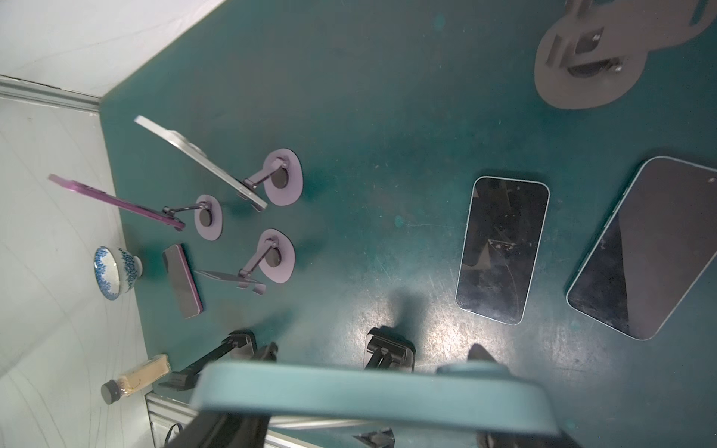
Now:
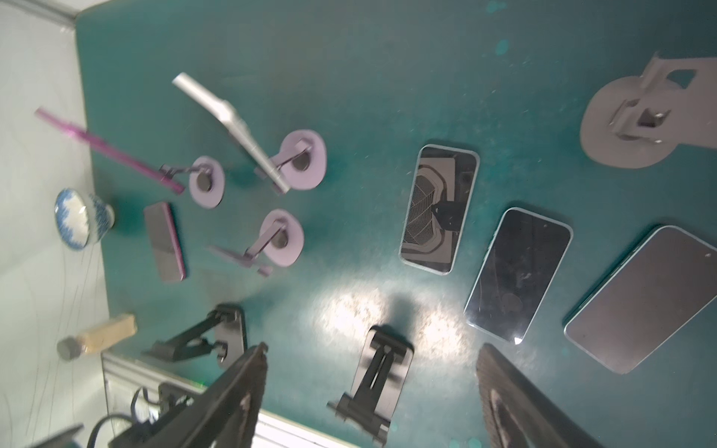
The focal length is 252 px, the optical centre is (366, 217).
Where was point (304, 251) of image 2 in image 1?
[298, 265]
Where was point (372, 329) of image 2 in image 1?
[370, 333]
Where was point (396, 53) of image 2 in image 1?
[346, 58]
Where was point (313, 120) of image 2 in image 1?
[288, 139]
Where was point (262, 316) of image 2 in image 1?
[271, 337]
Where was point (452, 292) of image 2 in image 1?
[440, 279]
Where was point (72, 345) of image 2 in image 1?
[113, 388]
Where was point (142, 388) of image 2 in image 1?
[177, 424]
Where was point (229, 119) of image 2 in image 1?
[177, 144]
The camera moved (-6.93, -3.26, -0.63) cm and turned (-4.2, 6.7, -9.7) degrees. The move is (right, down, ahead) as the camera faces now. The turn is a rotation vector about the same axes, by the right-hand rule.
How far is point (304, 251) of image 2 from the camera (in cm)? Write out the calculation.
Same point in image 1: (298, 265)
Lens distortion: small
With the camera's turn undone = (298, 265) rotated by (4.2, -6.7, 9.7) degrees = (260, 233)
Parallax in x = 260 - 304 = -44 px
Pixels from centre = 260 - 366 = -106 px
Depth = (focal length × move right - pixels from centre × move ahead) / parallax = (252 × (-6.93) - (-106) × (-0.63)) / (-44) = (-1746.36 - 66.78) / (-44) = -1813.14 / (-44) = 41.2 cm
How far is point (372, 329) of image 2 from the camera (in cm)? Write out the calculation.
Same point in image 1: (370, 333)
Lens distortion: small, but non-square pixels can throw off triangulation
Depth ≈ 37.4 cm
